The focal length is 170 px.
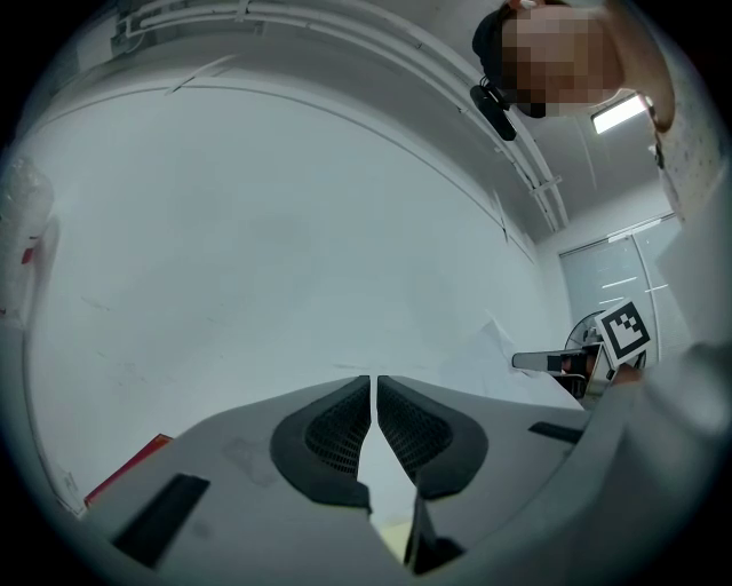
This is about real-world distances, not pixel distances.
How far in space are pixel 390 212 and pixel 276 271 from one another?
45.8 cm

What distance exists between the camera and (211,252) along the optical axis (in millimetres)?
327

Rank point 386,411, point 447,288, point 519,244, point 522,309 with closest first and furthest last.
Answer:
point 386,411 < point 447,288 < point 522,309 < point 519,244

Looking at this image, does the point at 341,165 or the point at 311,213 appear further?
the point at 341,165

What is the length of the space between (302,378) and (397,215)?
622mm

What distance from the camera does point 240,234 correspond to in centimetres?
36.9

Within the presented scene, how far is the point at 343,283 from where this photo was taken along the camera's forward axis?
47.1 cm

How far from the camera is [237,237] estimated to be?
0.363 m

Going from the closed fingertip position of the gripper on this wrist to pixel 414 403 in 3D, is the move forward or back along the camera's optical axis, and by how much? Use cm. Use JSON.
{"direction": "back", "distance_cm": 3.9}

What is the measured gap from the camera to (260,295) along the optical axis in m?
0.367

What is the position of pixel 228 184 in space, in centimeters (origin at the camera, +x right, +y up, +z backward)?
(-39.9, 30.7, -36.7)

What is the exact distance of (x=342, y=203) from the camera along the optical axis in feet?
1.728

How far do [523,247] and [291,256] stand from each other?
7.184 ft

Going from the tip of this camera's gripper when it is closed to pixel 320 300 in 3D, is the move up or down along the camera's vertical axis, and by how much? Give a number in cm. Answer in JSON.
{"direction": "up", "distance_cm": 3.1}

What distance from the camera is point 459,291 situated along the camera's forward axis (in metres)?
0.702

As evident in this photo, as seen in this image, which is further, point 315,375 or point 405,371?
point 405,371

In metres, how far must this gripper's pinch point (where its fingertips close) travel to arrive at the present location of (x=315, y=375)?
0.341

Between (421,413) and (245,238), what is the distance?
19.29 inches

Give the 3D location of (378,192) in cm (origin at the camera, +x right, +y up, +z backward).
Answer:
(4.0, 38.2, -61.1)

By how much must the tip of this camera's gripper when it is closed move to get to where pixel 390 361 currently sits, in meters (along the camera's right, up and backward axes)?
(0.059, -0.150, -0.373)

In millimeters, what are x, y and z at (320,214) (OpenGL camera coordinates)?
(-140, 232, -482)

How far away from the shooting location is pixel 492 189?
1483 mm

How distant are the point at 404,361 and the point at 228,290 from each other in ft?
1.686

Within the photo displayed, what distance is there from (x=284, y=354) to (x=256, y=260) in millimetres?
236

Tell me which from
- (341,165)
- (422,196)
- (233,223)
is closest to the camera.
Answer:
(233,223)

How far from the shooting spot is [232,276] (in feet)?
1.132

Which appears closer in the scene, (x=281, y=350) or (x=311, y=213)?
(x=281, y=350)
